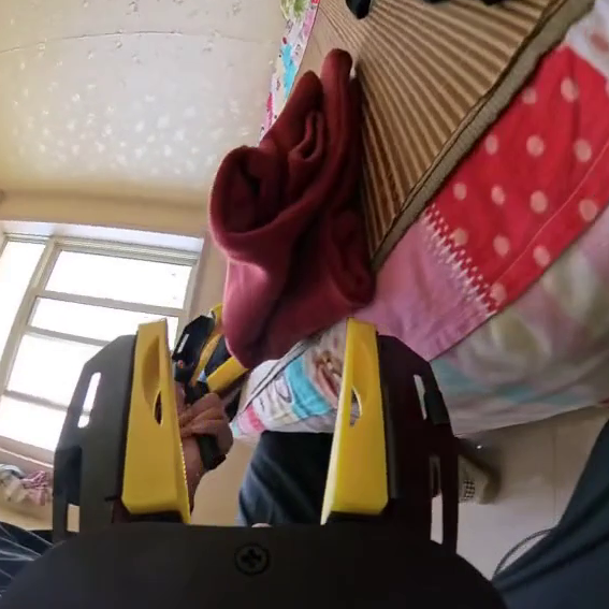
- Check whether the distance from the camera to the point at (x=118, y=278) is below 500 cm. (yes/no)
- yes
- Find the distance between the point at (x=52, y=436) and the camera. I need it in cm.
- That's 156.1 cm.
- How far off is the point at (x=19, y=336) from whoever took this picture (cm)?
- Estimated at 176.2 cm.
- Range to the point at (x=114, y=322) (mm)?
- About 2124 mm from the camera.
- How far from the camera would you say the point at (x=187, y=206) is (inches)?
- 96.5 in, roughly.
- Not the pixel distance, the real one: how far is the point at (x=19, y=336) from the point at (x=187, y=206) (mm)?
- That's roughly 1892 mm.
